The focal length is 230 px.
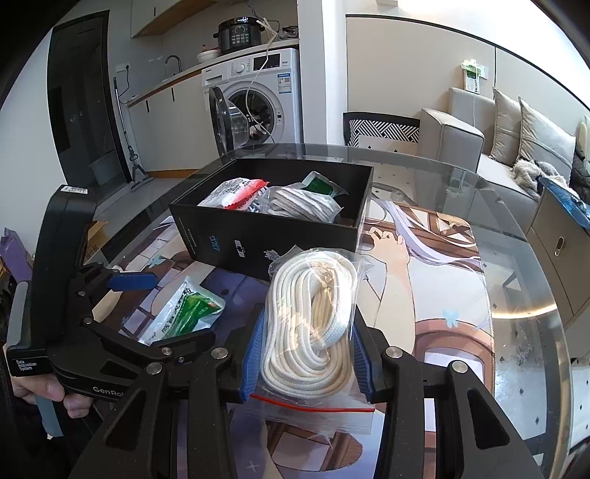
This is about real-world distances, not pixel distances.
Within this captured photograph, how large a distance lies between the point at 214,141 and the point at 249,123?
424mm

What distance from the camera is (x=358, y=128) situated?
1371mm

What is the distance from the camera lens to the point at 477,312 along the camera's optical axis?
0.16 m

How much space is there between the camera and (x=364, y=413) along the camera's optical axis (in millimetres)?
115

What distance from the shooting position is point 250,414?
0.12 meters

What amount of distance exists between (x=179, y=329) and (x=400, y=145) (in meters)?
1.65

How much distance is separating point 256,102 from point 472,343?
1285 mm

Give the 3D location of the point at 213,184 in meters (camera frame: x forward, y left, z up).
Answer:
(0.235, 0.105, 0.081)

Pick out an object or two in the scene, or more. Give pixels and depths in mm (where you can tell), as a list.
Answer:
- printed mat (424,294): 182 mm
- round glass table (523,258)
- washing machine (258,99): 966 mm
- sofa (499,171)
- black box (229,240): 186 mm

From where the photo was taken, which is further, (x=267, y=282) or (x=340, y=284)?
(x=267, y=282)

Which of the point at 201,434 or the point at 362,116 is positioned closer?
the point at 201,434

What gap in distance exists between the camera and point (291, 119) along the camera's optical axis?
100.3 cm

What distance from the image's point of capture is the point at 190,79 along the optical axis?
40.16 inches

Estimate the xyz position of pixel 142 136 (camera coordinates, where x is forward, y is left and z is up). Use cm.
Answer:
(147.9, 153.0, 111.1)

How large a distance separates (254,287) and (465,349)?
19.2 centimetres

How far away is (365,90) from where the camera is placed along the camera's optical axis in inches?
47.08

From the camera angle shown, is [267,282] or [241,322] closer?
[241,322]

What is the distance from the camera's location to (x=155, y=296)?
19.5 cm
